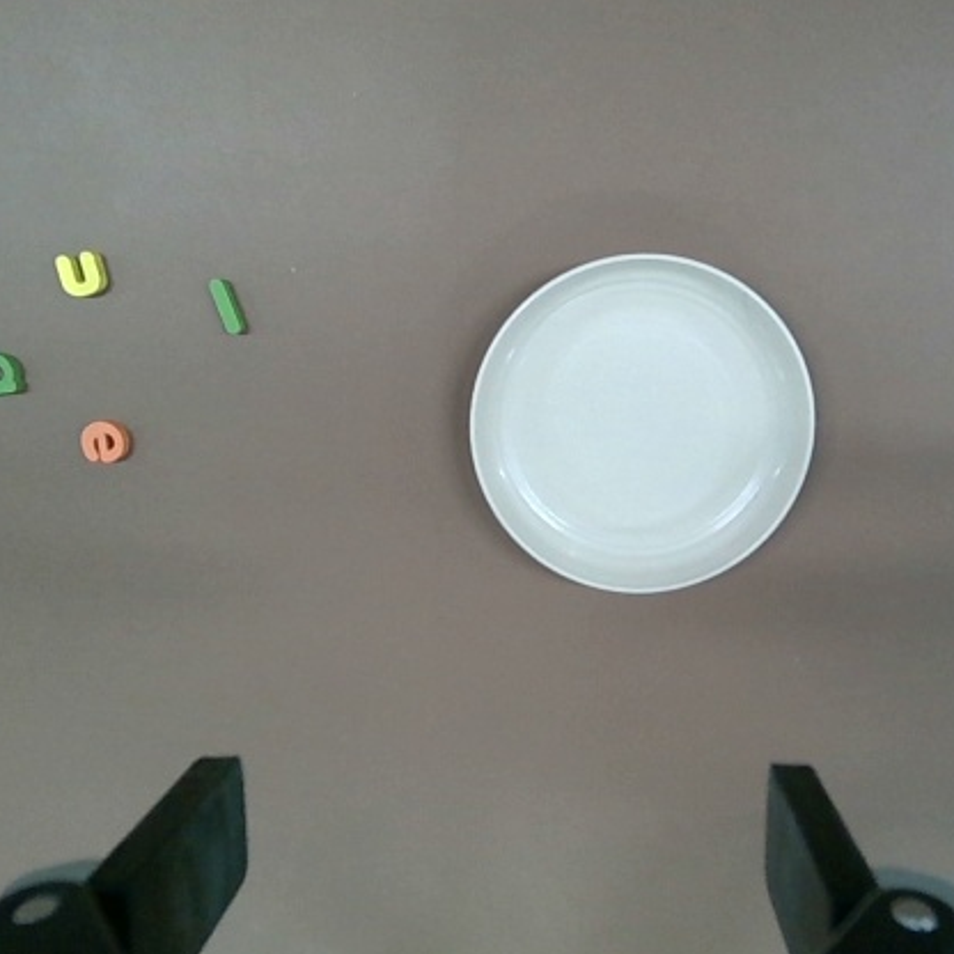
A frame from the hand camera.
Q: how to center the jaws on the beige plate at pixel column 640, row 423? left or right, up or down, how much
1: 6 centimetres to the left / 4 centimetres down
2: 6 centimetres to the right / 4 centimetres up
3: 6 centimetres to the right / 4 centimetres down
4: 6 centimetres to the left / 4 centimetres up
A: 2
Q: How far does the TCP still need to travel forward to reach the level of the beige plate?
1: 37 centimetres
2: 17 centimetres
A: 1
